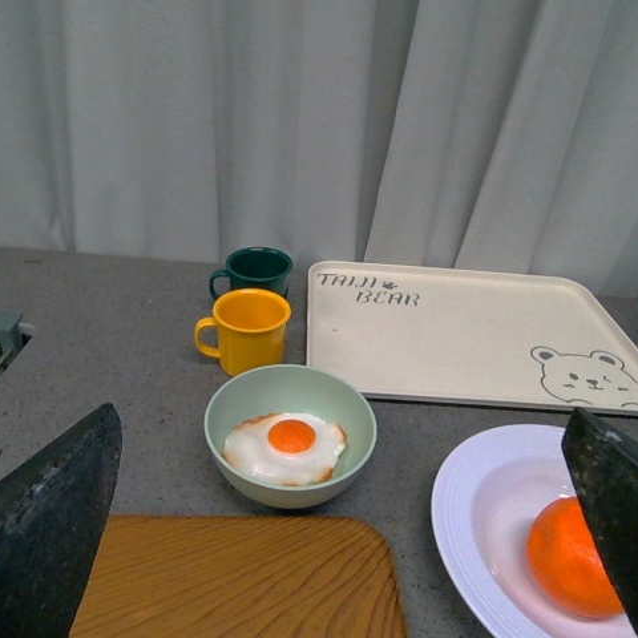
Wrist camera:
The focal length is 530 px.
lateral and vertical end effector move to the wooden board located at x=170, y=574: Left by 8.7 centimeters, down by 24.5 centimeters.
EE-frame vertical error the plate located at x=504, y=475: Down by 24.9 centimeters.
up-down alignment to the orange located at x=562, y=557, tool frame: Down by 23.0 centimeters.
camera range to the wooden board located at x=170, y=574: 34.4 centimeters.
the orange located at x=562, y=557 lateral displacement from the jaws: Right by 16.6 centimeters.
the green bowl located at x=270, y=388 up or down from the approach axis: Down.
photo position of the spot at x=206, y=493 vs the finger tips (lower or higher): Lower.
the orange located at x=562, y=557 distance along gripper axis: 13.9 centimeters.
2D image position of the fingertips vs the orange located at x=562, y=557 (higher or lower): Higher.
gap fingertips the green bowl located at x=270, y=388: 36.6 centimeters.
